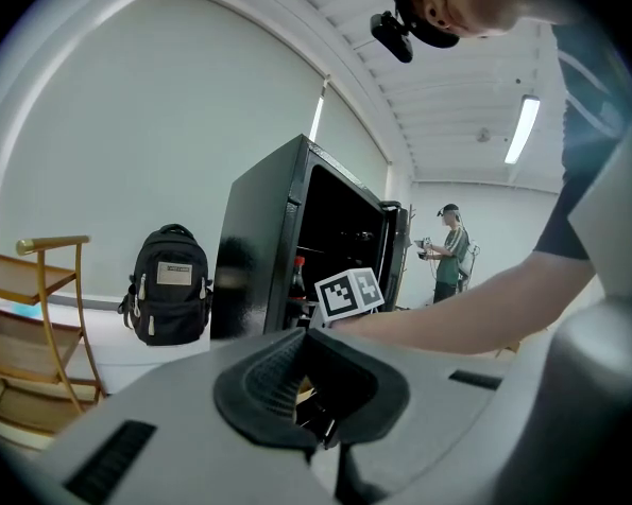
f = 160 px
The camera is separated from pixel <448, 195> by 264 cm.
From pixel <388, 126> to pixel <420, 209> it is 185 cm.
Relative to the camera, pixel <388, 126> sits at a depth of 181 cm.
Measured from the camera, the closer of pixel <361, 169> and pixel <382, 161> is pixel <361, 169>.
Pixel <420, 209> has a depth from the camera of 298 cm.
